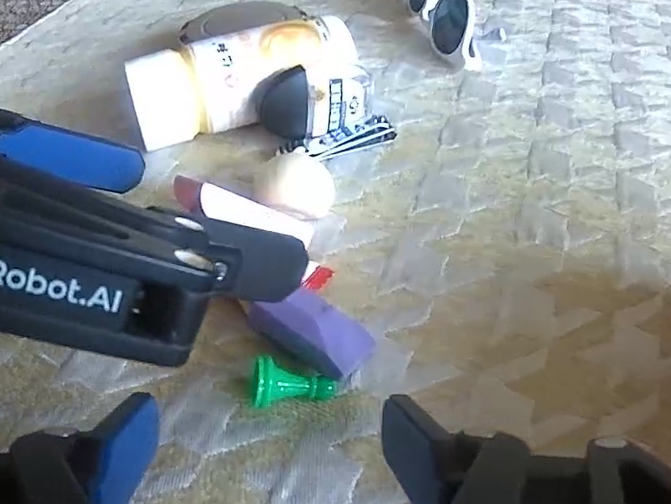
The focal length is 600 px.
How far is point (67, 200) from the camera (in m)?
0.11
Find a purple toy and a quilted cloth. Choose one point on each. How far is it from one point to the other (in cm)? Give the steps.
Purple toy: pixel (316, 332), depth ≈ 18.2 cm
Quilted cloth: pixel (567, 255), depth ≈ 21.5 cm
Difference in the image plane ≈ 10.4 cm
Depth difference = 21.5 - 18.2 = 3.3 cm
Straight-line distance = √(difference in the image plane² + depth difference²) = √(10.4² + 3.3²) = 10.9 cm
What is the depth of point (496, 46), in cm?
33.5
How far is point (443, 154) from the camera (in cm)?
26.3
